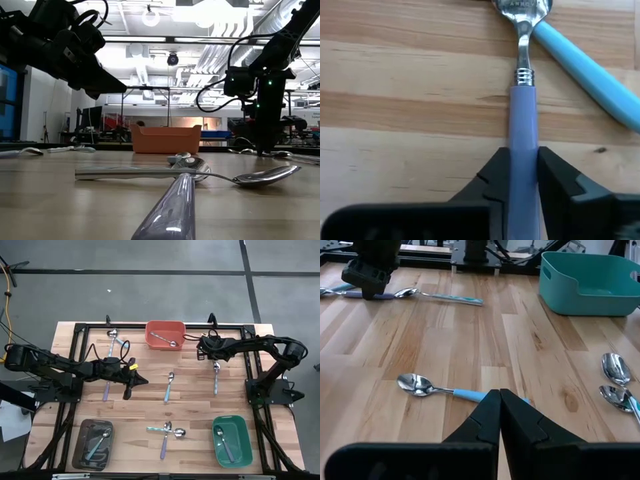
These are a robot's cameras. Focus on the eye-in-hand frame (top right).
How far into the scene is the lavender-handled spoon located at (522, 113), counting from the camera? 10.5 cm
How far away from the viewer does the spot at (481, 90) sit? 11.7 cm
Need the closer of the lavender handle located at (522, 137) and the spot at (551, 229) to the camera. the spot at (551, 229)
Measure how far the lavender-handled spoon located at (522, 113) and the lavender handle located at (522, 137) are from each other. 1.2 cm
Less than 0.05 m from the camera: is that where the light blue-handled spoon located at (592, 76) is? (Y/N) N
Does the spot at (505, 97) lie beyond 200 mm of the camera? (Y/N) N
